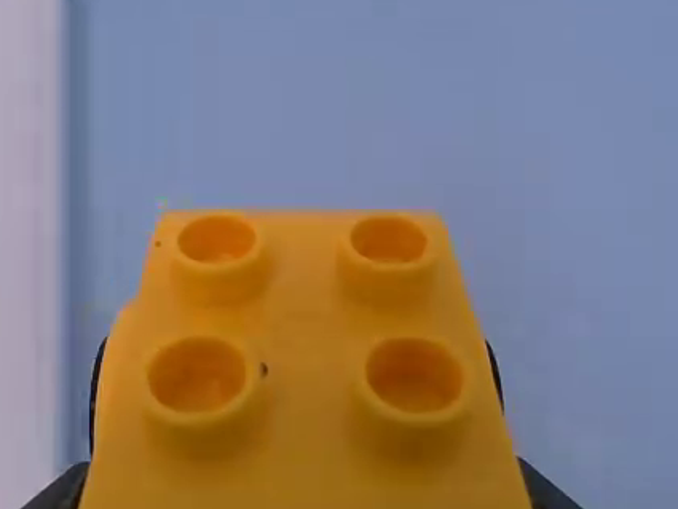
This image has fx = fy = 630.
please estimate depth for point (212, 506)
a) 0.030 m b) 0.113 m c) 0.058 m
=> c
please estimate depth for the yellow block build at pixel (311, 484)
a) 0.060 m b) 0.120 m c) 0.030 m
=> a
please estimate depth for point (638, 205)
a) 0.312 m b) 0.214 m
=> b
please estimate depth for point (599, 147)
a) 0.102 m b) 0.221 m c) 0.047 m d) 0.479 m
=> b
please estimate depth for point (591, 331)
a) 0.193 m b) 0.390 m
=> a
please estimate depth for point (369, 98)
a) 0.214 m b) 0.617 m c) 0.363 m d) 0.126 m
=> a
